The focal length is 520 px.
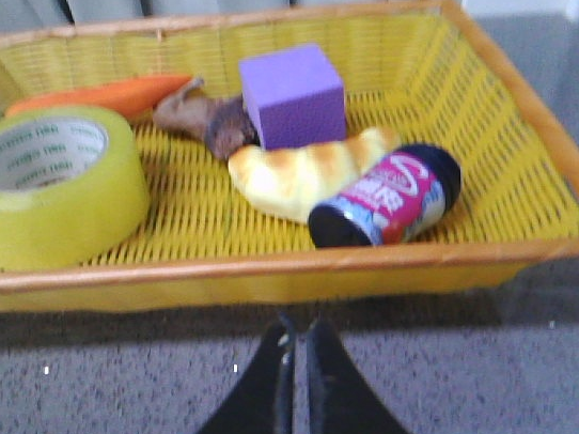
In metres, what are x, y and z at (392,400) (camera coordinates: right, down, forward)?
(0.049, 0.087, 0.249)

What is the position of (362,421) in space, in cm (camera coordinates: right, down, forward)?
(1.0, 2.9, 7.5)

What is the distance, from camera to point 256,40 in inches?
16.82

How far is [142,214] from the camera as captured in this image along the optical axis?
0.342 meters

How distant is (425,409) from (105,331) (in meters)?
0.171

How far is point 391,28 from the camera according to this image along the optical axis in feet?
1.377

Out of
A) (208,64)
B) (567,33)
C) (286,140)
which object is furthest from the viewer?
(567,33)

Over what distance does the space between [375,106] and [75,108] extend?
8.96 inches

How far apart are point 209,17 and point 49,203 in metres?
0.219

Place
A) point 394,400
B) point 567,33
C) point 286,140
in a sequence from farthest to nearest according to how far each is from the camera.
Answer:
point 567,33 → point 286,140 → point 394,400

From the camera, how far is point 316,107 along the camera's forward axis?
342 mm

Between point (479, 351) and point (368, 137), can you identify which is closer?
point (479, 351)

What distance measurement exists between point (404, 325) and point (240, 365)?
89 millimetres

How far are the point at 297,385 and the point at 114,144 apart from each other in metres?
0.262

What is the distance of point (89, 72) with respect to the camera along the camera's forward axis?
1.441ft

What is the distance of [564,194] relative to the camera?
0.246 metres

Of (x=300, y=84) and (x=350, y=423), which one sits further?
(x=300, y=84)

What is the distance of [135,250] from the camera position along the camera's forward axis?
324 mm

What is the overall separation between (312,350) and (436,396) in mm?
177

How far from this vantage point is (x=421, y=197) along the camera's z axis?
0.274m

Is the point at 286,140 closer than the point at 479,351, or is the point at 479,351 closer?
the point at 479,351

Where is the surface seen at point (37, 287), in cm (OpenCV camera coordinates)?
(-10.5, 2.9, 22.2)

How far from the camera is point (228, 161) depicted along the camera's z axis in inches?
15.11
